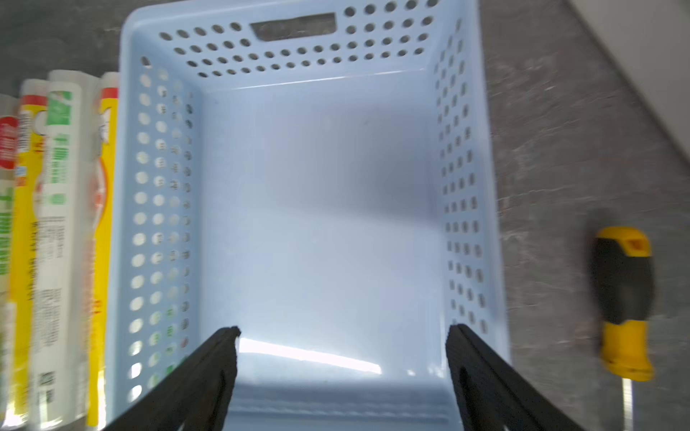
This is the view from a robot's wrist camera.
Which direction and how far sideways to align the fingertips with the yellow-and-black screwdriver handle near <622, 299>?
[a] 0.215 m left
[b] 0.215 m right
[b]
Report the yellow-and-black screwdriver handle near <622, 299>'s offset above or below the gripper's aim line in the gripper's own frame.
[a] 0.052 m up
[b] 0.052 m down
[b]
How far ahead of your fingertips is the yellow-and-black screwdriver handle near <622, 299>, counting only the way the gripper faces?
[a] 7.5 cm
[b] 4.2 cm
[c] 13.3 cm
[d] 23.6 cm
[a]
